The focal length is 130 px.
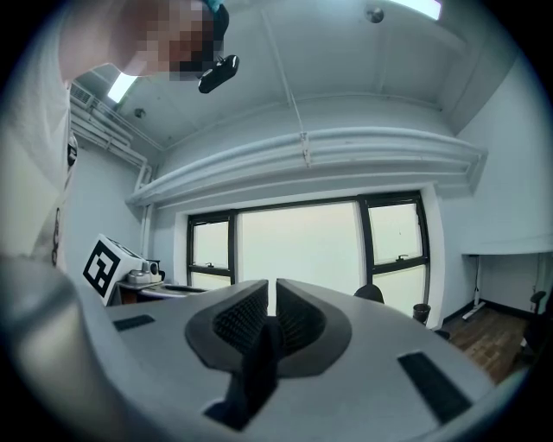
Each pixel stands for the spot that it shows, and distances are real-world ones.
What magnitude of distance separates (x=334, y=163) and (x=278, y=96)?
1.31m

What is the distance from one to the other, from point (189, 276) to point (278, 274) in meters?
1.53

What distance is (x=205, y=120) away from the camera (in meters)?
1.72

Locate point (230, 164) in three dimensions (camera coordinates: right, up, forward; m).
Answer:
(-0.417, 0.484, 1.089)

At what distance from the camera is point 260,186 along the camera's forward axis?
1.47 m

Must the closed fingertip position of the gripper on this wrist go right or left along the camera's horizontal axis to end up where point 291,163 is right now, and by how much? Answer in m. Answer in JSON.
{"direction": "right", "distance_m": 0.144}

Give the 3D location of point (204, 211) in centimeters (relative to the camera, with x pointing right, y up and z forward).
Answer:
(-110.8, 9.9, 185.4)

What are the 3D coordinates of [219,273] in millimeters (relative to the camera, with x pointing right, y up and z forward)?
(-840, -800, 1734)

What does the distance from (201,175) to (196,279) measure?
1.69 meters

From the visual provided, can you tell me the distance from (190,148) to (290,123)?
5.375 ft

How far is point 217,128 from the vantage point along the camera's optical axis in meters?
1.71

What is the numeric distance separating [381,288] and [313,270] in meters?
0.88

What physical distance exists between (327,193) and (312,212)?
332mm

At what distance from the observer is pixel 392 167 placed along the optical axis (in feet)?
3.72

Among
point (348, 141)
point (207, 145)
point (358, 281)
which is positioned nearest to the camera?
point (348, 141)

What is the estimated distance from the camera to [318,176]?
1328 millimetres

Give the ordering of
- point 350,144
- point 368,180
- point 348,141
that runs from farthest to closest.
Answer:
point 368,180 > point 350,144 > point 348,141

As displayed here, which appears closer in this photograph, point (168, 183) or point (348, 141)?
point (348, 141)

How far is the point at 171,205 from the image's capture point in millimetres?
1841

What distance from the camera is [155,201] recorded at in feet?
5.58

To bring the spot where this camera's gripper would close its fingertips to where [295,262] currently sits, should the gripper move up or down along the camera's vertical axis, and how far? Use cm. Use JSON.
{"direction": "down", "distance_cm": 48.1}

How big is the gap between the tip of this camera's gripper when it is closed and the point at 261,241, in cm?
162.6

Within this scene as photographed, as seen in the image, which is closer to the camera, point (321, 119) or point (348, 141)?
point (348, 141)

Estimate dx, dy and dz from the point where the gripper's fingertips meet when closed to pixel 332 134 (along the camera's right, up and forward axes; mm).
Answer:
(408, 663, 704)

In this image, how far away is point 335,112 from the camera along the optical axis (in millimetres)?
1284

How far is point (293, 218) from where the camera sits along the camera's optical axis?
1652mm

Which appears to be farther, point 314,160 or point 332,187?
point 332,187
